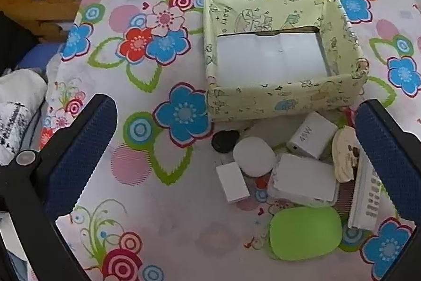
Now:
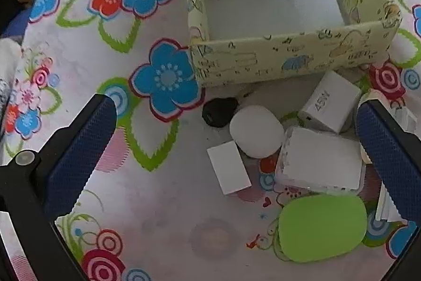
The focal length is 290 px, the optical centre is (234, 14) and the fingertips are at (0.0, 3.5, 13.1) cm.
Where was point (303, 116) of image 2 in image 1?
[290, 146]
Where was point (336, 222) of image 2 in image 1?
[316, 229]
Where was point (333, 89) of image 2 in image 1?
[314, 126]
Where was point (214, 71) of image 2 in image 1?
[223, 109]
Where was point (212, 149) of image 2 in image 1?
[220, 167]
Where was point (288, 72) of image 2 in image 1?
[279, 112]
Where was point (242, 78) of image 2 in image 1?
[244, 115]
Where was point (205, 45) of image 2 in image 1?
[219, 89]
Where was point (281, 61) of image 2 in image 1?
[274, 103]
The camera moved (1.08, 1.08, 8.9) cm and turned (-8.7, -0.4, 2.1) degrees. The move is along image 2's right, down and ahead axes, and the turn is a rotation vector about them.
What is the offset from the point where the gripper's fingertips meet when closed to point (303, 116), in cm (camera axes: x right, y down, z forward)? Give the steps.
Match in image 1: (290, 146)
Lens distortion: too large to triangulate
Depth ≈ 27.7 cm
Right of the camera ≈ 7.0 cm
Down from the camera ≈ 10.5 cm
From the fingertips = (right, down, depth) - fingertips = (7.0, 10.5, 27.7) - (0.0, 3.5, 13.1) = (7.0, 7.0, 14.6) cm
Would closing now pinch that exact spot? no
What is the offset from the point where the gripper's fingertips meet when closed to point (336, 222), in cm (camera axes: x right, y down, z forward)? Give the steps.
Match in image 1: (316, 229)
Lens distortion: too large to triangulate
Depth ≈ 21.5 cm
Right of the camera ≈ 10.0 cm
Down from the camera ≈ 20.2 cm
From the fingertips = (right, down, depth) - fingertips = (10.0, 20.2, 21.5) - (0.0, 3.5, 13.1) = (10.0, 16.7, 8.4) cm
Would closing now pinch that exact spot? no
